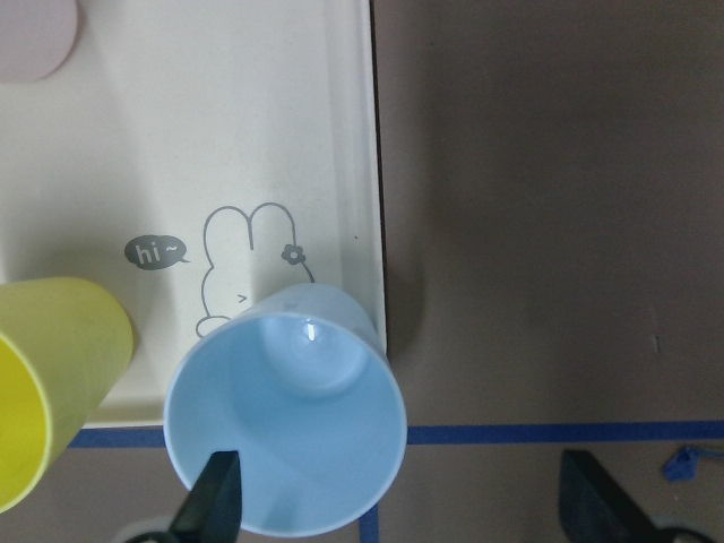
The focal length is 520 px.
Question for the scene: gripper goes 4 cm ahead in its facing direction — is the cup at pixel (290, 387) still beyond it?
Yes
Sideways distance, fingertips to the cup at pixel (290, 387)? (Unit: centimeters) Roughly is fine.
5 left
